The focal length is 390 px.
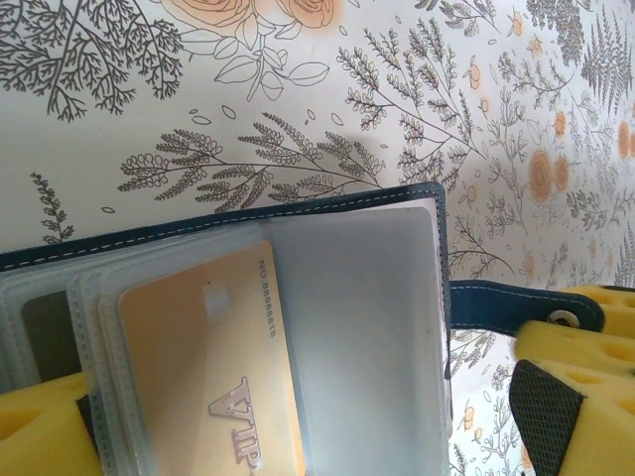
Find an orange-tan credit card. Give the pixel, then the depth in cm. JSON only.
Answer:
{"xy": [203, 367], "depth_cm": 9.3}

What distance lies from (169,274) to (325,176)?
0.083 meters

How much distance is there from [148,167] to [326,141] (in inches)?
2.75

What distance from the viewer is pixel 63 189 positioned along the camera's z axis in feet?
0.327

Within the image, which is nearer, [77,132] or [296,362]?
[77,132]

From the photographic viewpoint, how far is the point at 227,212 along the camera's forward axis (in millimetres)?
128

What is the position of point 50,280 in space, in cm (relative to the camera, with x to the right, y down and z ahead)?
(-6.3, 1.0, 8.9)

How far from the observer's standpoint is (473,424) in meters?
0.236

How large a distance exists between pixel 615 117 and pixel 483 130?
0.877ft

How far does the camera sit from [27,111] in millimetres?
94

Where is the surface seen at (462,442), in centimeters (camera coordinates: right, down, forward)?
(8.5, 12.2, 22.9)

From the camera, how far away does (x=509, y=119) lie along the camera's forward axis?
0.250m

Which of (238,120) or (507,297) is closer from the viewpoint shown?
(238,120)

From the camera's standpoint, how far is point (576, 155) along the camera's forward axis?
0.328 metres

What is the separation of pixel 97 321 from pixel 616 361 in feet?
0.469

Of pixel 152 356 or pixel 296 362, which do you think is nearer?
pixel 152 356

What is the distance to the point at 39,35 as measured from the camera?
0.313ft

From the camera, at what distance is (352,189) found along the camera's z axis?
16.5 centimetres
